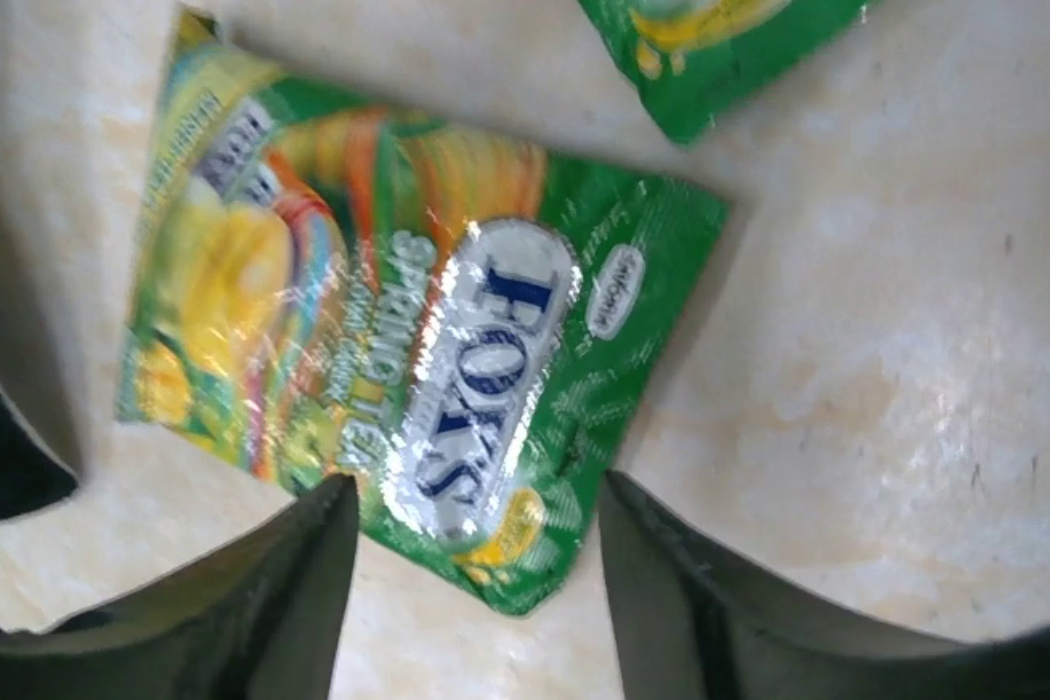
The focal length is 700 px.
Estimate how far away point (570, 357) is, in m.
0.184
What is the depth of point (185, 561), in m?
0.289
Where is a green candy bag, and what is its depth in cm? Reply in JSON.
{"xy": [413, 284], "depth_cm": 18.4}
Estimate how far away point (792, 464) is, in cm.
18.4
